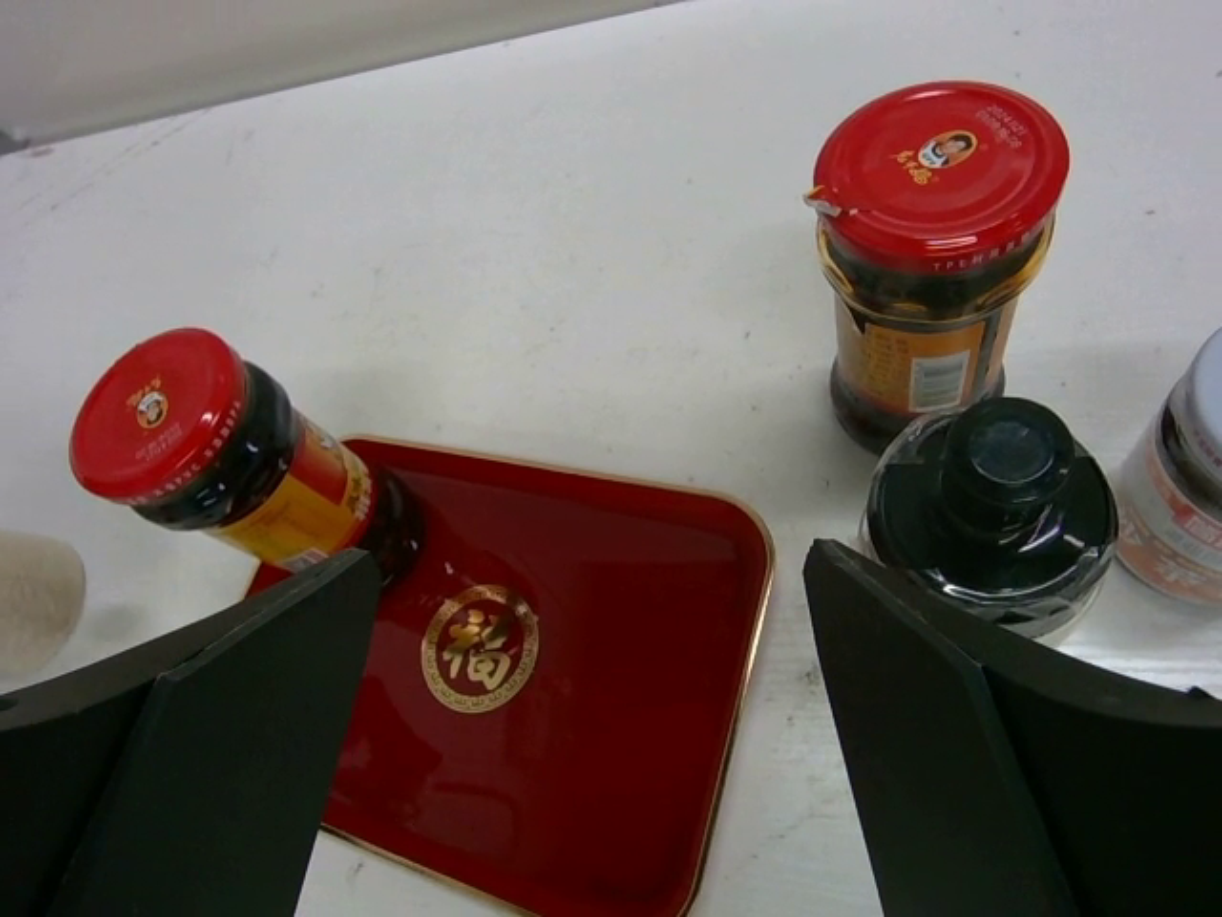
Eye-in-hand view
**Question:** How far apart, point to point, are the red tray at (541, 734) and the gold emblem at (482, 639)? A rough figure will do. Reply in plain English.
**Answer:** I'd say 2 inches.

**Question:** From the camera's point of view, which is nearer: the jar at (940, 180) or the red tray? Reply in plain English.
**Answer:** Should be the jar.

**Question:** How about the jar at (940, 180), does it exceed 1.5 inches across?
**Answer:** Yes

